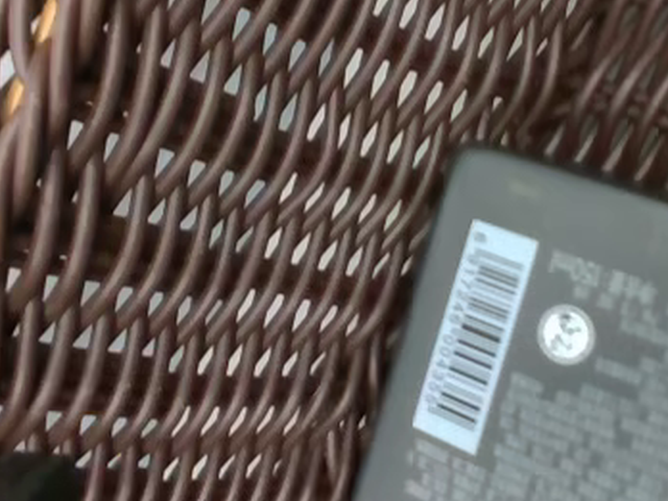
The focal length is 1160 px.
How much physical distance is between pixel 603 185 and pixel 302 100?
0.048m

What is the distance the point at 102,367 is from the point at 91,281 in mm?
16

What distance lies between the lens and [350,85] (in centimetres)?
18.4

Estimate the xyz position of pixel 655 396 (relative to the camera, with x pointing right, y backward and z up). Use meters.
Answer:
(0.044, -0.158, -0.020)

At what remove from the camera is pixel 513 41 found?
0.194 meters

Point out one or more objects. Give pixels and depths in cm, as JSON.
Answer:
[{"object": "dark green pump bottle", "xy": [624, 407], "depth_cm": 16.0}]

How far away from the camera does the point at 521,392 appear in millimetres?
167

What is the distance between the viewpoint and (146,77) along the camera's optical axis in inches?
6.25

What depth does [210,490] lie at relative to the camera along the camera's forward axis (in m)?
0.209

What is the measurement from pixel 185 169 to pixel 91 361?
0.108 ft

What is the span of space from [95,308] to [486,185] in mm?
61

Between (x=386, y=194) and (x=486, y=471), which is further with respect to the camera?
(x=386, y=194)

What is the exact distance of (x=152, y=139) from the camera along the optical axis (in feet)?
0.541

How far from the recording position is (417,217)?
199 millimetres

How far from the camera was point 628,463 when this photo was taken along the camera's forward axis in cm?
16.0

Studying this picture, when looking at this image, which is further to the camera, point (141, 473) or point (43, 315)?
point (141, 473)

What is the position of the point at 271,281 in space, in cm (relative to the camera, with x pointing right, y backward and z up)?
(-1.0, -19.4, -0.5)
